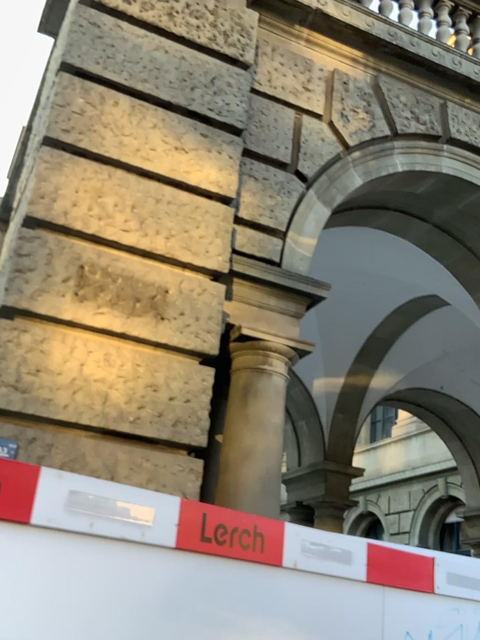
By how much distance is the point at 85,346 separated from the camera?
13.1 ft

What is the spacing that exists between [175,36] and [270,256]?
1.51 metres

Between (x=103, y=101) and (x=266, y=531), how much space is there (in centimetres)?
283

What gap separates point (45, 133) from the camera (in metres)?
4.30

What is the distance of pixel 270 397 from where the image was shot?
4630 millimetres

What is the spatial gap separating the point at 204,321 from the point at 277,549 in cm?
184

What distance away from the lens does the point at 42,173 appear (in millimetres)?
4210

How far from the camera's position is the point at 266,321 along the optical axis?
187 inches

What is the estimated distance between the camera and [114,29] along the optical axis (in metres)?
4.65

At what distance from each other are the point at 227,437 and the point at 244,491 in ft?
1.03

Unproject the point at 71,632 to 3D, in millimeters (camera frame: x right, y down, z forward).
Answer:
(-441, 817, 2065)

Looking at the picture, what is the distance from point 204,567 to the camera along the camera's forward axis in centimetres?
244

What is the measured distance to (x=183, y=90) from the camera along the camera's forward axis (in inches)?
187

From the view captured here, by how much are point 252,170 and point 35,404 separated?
6.84 feet

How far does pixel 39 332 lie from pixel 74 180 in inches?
35.2

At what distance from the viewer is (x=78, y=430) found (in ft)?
12.4

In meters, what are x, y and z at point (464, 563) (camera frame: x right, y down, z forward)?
(1.01, 1.09, 3.45)

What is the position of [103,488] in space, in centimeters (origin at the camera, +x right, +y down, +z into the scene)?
(-38, 47, 221)
